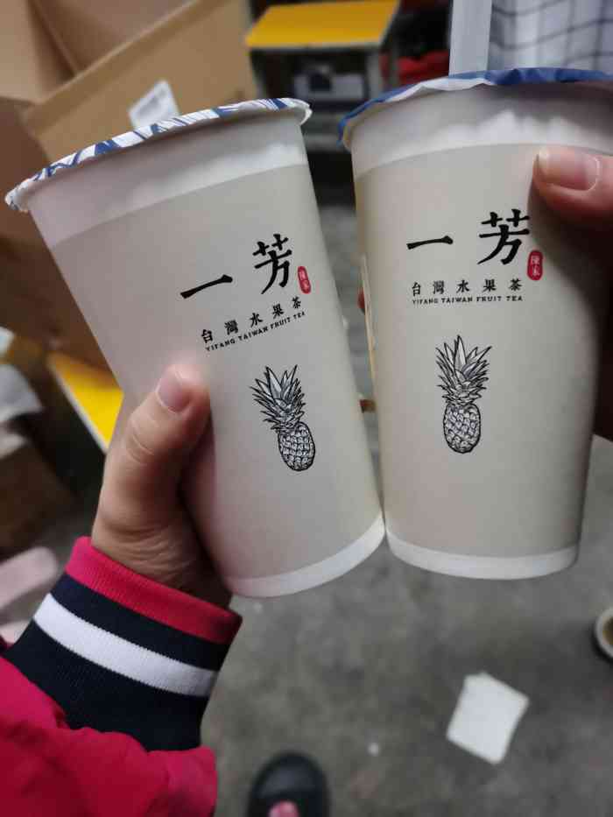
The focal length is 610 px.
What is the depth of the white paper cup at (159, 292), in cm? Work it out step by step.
Edge pixels: (165, 120), (252, 596)
Actual size ≈ 15.9 cm
Apparent size = sqrt((252 - 165)^2 + (596 - 120)^2) = 484 px
Distance = focal length * actual size / apparent size = 610 * 15.9 / 484 = 20.0 cm
